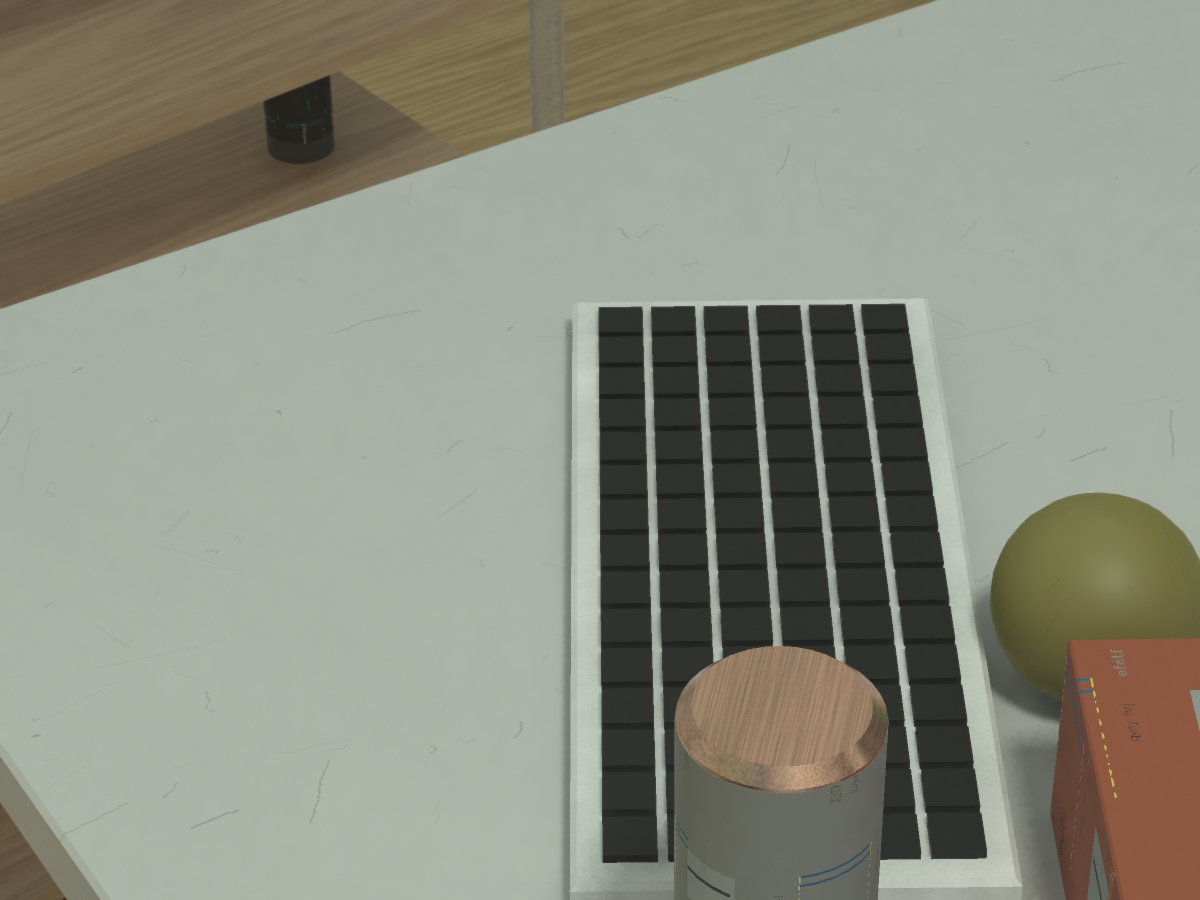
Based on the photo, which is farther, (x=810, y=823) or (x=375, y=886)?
(x=375, y=886)

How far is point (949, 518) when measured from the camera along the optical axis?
1.019 meters

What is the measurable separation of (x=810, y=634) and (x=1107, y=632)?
97 mm

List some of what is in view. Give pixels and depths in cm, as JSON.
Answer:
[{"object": "keyboard", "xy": [768, 541], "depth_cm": 101.0}]

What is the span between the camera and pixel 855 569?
99.4cm

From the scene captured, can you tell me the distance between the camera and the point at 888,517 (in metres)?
1.016

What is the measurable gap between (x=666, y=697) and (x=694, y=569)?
0.215 ft

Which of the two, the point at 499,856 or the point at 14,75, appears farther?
the point at 14,75

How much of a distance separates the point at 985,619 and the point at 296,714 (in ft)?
0.736

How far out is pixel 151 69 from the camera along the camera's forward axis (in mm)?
1712

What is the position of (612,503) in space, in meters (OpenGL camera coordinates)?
(0.004, -0.018, -1.023)

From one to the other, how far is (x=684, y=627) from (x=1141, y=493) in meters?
0.182

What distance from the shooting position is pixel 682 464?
1.040m

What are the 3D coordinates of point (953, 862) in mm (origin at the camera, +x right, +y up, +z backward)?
(102, -119, -890)

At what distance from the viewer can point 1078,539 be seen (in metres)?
0.929

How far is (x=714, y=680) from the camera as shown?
2.536ft

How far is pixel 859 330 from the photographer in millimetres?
1107

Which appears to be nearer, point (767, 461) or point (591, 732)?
point (591, 732)
